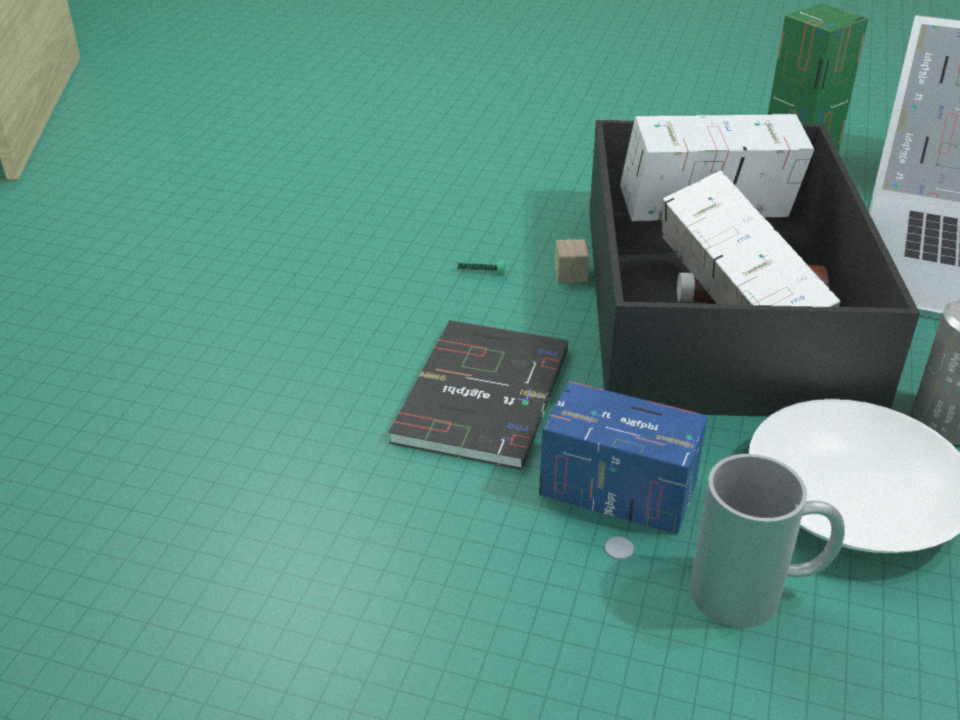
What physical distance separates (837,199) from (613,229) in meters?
0.279

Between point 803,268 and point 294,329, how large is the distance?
0.508 m

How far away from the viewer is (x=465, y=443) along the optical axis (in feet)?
3.070

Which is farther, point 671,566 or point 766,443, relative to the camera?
point 766,443

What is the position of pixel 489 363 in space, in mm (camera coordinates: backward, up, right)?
(-1028, -3, 9)

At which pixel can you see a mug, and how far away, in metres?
[754, 546], 0.740 metres

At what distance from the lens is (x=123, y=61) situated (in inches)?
65.94

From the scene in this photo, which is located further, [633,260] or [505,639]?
[633,260]

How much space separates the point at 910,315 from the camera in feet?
2.992

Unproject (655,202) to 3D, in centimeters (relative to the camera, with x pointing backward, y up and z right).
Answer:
(-113.7, 16.9, 18.8)

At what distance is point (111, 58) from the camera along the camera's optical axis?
1.685 meters

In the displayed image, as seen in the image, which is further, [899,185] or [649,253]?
[899,185]

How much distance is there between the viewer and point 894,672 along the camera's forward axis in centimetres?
76.1

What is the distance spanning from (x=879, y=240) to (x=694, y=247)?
0.565ft

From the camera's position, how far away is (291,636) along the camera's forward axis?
0.786 metres

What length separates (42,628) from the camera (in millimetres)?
791

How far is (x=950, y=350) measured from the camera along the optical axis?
0.907m

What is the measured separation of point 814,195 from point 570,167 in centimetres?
32.0

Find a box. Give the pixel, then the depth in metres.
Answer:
(818, 66), 1.263 metres
